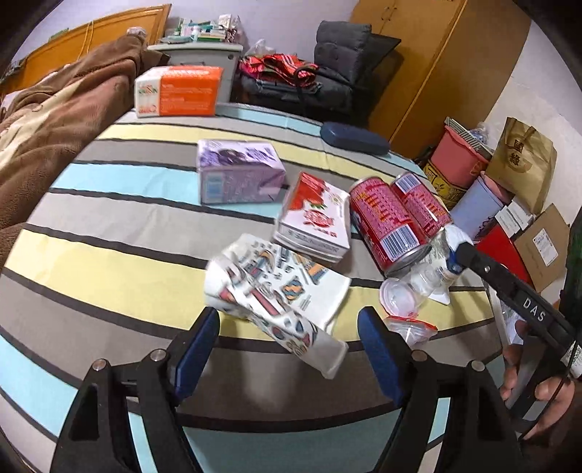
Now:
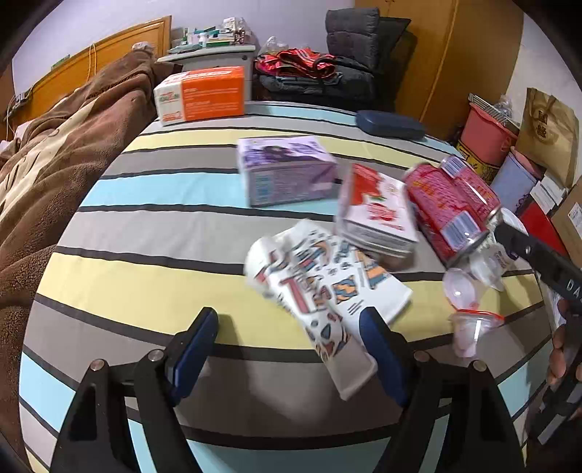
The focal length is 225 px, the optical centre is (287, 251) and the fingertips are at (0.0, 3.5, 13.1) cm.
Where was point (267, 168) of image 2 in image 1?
[219, 170]
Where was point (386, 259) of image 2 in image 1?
[319, 262]
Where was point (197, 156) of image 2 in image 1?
[162, 151]
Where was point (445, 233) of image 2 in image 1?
[384, 244]
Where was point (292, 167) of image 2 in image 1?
[243, 170]
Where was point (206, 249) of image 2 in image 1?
[157, 238]
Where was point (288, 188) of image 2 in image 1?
[237, 189]
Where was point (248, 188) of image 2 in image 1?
[201, 186]
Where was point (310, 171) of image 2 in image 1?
[259, 176]
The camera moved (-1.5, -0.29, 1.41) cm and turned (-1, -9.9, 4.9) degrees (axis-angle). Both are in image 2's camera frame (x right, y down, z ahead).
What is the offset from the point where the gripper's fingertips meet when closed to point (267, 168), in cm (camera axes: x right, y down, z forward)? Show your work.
Match in image 1: (219, 170)
Lens distortion: too large to triangulate
Depth ≈ 14.4 cm
Right of the camera ≈ -1.4 cm
Down from the camera ≈ -5.6 cm
From the fingertips = (right, down, depth) − fingertips = (-1.4, -5.6, 14.4) − (0.0, 3.5, 13.1) = (-1.4, -9.1, 1.3) cm
Would closing now pinch that exact spot? no
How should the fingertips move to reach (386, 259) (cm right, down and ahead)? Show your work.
Match in image 1: (319, 262)
Lens distortion: too large to triangulate
Depth ≈ 13.7 cm
Right of the camera ≈ 6.5 cm
Down from the camera ≈ 0.5 cm
From the fingertips = (right, down, depth) − fingertips = (6.5, 0.5, 13.7) − (0.0, 3.5, 13.1) = (6.5, -3.0, 0.6) cm
Would closing now pinch that exact spot? no
